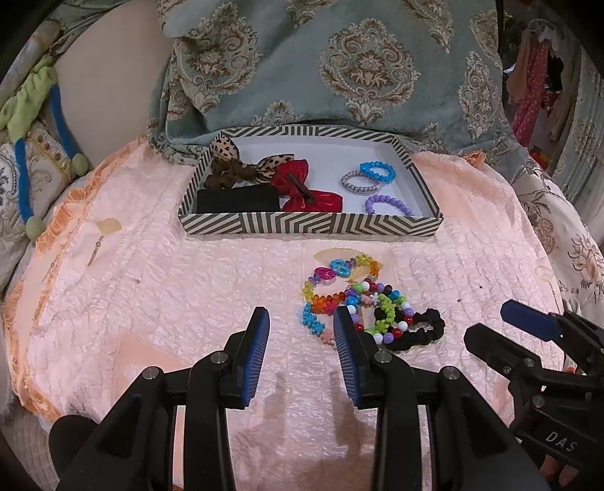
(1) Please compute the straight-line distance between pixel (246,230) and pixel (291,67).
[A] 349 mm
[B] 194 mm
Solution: A
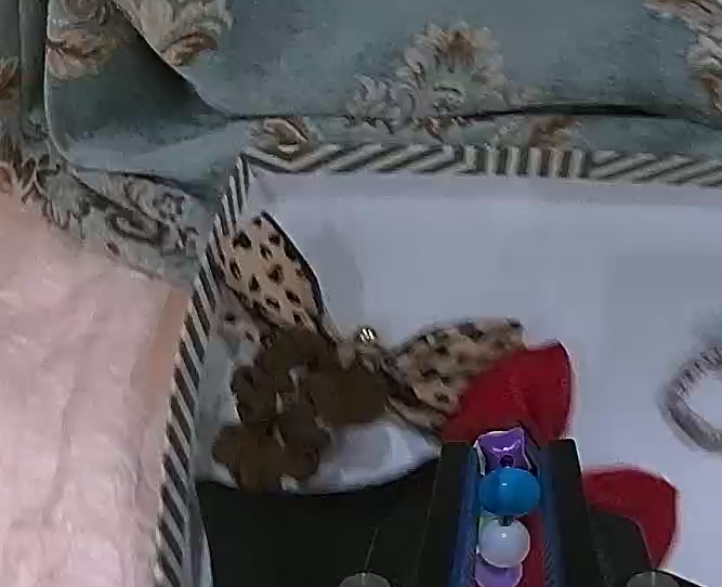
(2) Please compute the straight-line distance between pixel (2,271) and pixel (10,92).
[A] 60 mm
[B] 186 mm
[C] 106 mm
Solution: C
